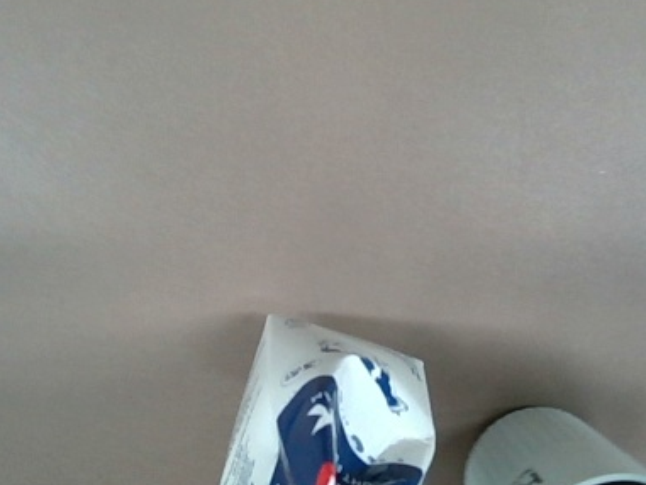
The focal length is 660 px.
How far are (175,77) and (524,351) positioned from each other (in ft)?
0.709

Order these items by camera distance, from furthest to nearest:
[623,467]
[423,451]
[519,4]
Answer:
[519,4]
[623,467]
[423,451]

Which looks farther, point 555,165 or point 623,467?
point 555,165

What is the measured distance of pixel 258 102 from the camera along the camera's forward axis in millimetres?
320

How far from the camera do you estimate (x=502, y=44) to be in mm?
319

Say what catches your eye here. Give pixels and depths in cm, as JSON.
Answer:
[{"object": "cup", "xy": [555, 480], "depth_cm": 25.6}, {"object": "blue-and-white milk", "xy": [324, 423], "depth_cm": 17.1}]

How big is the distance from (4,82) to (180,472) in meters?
0.202

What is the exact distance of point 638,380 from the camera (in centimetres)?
32.8

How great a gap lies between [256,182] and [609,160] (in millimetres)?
175

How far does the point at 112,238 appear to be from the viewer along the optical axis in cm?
32.4

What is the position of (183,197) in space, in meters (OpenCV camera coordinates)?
(-0.065, -0.020, 0.323)

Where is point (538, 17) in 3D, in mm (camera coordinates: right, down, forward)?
(104, -107, 318)

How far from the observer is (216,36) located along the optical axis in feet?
1.046

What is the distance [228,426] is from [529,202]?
7.41 inches

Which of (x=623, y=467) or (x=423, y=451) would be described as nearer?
(x=423, y=451)

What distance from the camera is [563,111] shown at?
321mm

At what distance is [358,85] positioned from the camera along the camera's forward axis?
0.320 m

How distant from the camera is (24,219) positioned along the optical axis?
323 millimetres
